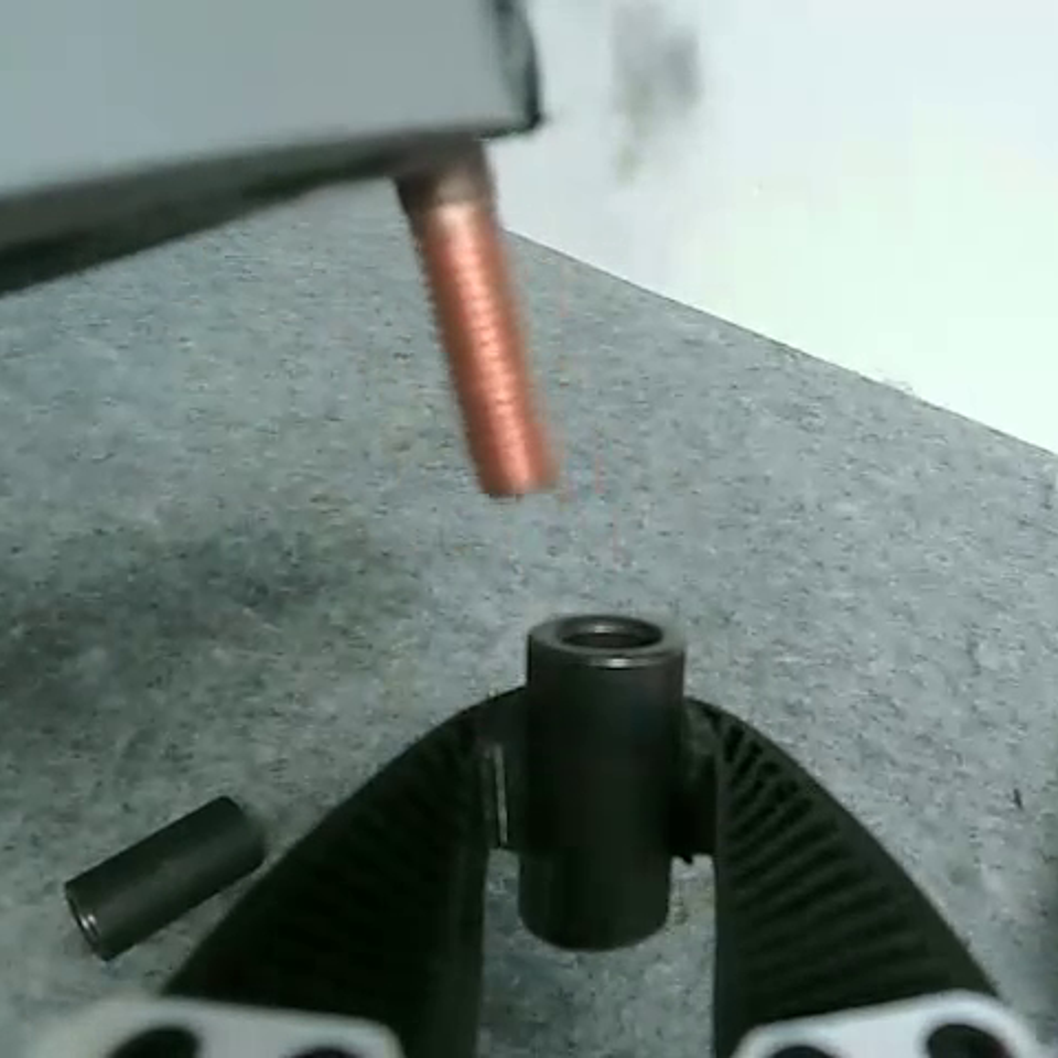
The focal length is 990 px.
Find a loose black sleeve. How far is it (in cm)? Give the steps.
Pixel: (162, 876)
Edge pixels: (148, 837), (189, 910)
Size in pixels = sqrt((189 - 148)**2 + (910 - 837)**2) = 84 px
True size ~ 1.7 cm
Distance = focal length * true size / size in pixels = 990 * 1.7 / 84 = 20.0 cm
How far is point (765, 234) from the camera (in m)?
0.487
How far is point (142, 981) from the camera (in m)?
0.197
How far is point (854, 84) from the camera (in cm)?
43.4
